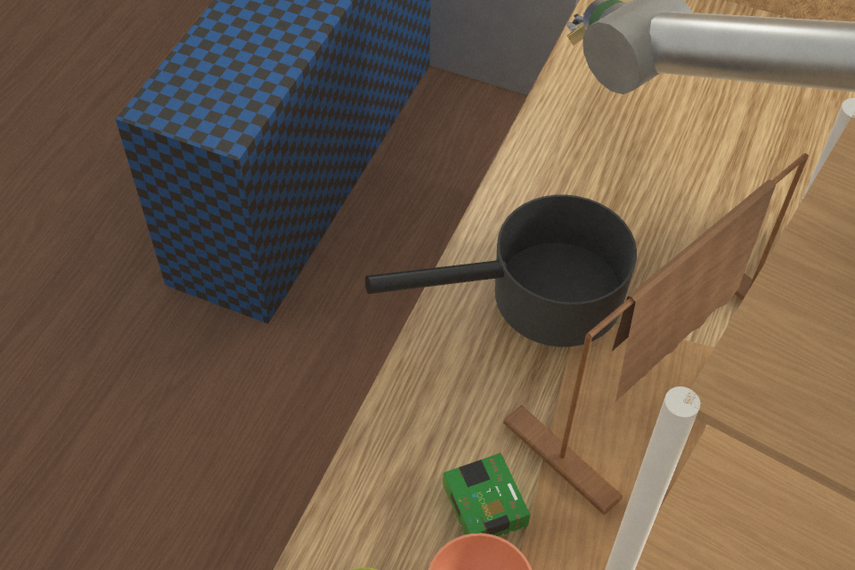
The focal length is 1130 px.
So how far away from us is the spot at (846, 508) in this picture, in meters? Number only. 0.94
Depth reading at the pot near (549, 265), in meters? Number only. 1.48
farther from camera: the spot at (179, 104) than the box near (485, 497)? Yep
The spot at (568, 541) is less than 3 metres from camera, true? Yep
Is the spot at (679, 399) farther from the camera than the spot at (568, 330), or is it the other way around? spot at (568, 330)
Which one's further back, the spot at (479, 249) or the spot at (566, 8)? spot at (566, 8)
